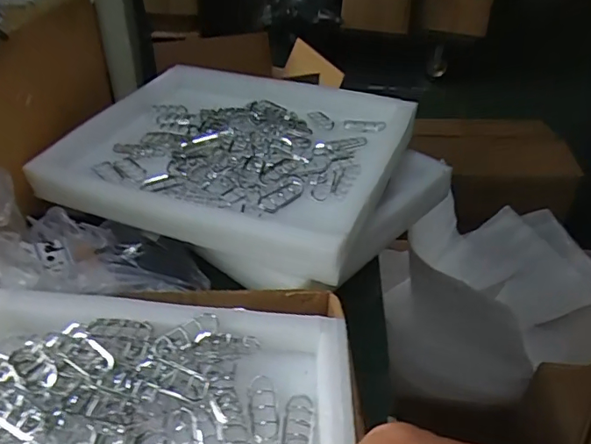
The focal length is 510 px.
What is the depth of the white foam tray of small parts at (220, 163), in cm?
60.1
